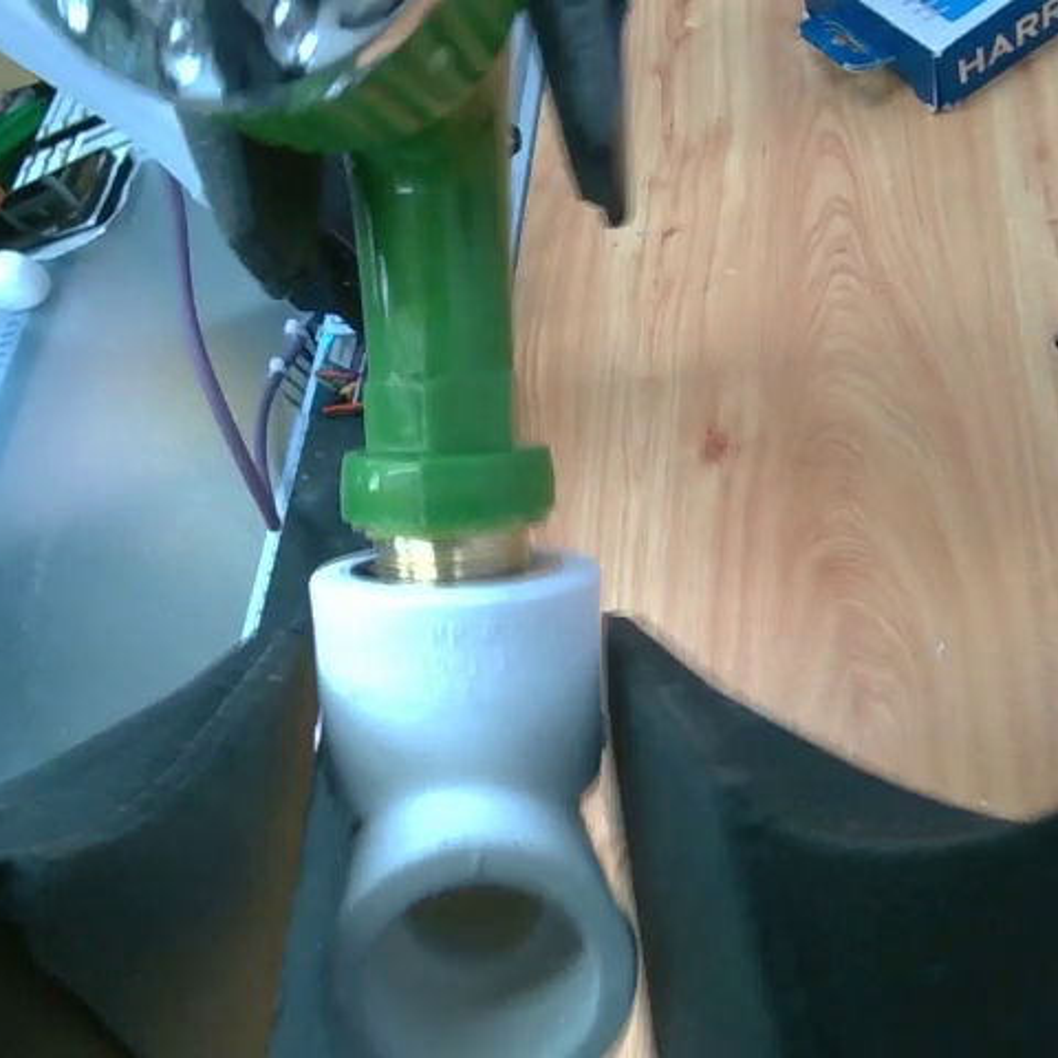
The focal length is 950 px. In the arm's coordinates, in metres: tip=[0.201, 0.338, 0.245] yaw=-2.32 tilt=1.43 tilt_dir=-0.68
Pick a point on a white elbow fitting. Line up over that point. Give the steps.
White elbow fitting: pixel (486, 953)
Where the gripper would land: (428, 637)
Offset right in the image ≈ 0.012 m
Offset up in the image ≈ -0.046 m
Image right, in the arm's axes = (cos(yaw), sin(yaw)) = (cos(-2.32), sin(-2.32)) = (-0.681, -0.732)
Image up, in the arm's axes = (-sin(yaw), cos(yaw)) = (0.732, -0.681)
Move = offset right × image right + offset up × image up = 0.012 × (-0.681, -0.732) + (-0.046) × (0.732, -0.681) = (-0.042, 0.023) m
Target = tip + move = (0.201, 0.338) + (-0.042, 0.023) = (0.159, 0.361) m
Length of the move = √((-0.042)² + 0.023²) = 0.048 m
Lined up before the move (within 0.02 m)? 0.048 ≥ 0.02, so no
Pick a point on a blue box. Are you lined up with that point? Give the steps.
Blue box: pixel (946, 42)
Where the gripper would land: (428, 637)
Offset right in the image ≈ 0.142 m
Offset up in the image ≈ 0.320 m
Image right, in the arm's axes = (cos(yaw), sin(yaw)) = (cos(-2.32), sin(-2.32)) = (-0.681, -0.732)
Image up, in the arm's axes = (-sin(yaw), cos(yaw)) = (0.732, -0.681)
Move = offset right × image right + offset up × image up = 0.142 × (-0.681, -0.732) + 0.320 × (0.732, -0.681) = (0.138, -0.322) m
Target = tip + move = (0.201, 0.338) + (0.138, -0.322) = (0.339, 0.016) m
Length of the move = √(0.138² + (-0.322)²) = 0.350 m
Lined up (within 0.02 m)? 0.350 ≥ 0.02, so no
